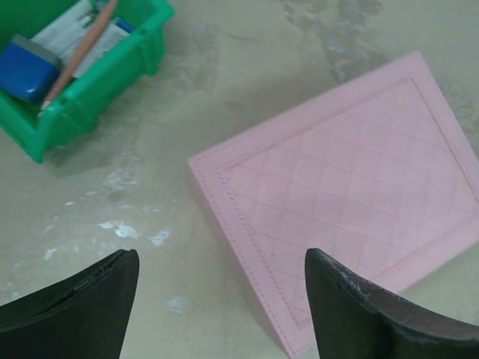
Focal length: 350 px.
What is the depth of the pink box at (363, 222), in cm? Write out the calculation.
Physical size ≈ 17.0 cm
Edge pixels: (301, 105), (400, 291)
Size in pixels = √((400 − 301)² + (291 − 105)²) = 211 px
Depth = focal length × physical size / size in pixels = 350 × 17.0 / 211 = 28.2 cm
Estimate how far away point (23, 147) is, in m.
0.314
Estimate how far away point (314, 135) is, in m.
0.282
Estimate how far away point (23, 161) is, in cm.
34.3
